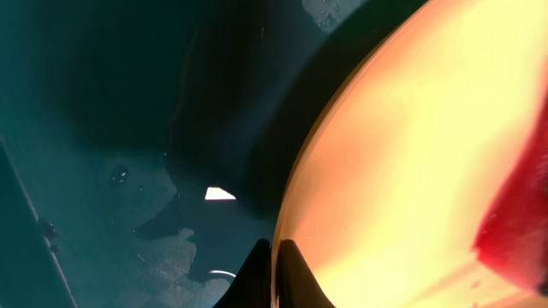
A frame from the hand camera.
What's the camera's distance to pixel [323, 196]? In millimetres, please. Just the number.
99
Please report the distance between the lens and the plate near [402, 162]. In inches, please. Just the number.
3.9
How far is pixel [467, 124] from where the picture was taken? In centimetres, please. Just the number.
9.7
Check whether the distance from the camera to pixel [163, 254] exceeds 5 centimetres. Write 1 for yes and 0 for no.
1
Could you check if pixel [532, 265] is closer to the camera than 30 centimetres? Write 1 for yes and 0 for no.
1
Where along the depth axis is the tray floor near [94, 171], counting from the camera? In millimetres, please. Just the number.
89
